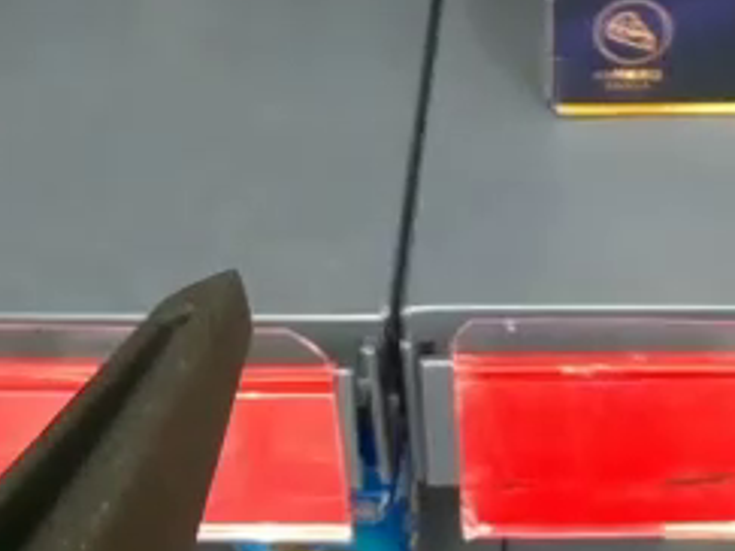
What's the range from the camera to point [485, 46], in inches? Approximately 10.3 in
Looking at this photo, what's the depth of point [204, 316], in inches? Approximately 4.5 in
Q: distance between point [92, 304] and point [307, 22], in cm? Approximately 10.0 cm
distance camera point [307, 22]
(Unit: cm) Approximately 27.7 cm
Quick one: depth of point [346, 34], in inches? Approximately 10.7 in
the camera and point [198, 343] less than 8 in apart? Yes
